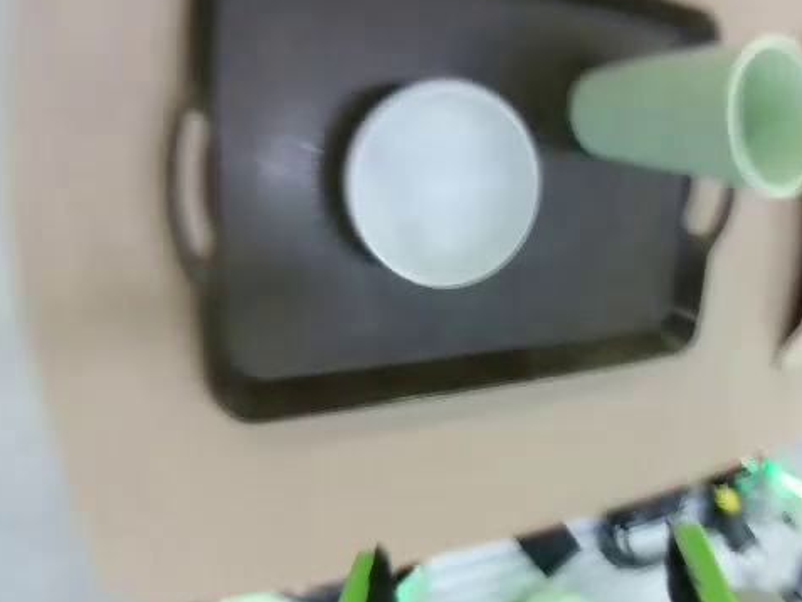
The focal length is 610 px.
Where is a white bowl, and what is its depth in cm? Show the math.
Location: (441, 162)
Edges: (442, 79), (442, 286)
Size in the image = 286 - 79 = 207 px
Real size ≈ 13.5 cm
Depth = focal length * real size / size in the image = 610 * 13.5 / 207 = 39.8 cm
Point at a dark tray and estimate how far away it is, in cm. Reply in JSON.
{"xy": [310, 32], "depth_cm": 32.3}
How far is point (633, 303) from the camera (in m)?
0.530
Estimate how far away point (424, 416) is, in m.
0.467
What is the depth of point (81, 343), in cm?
30.9
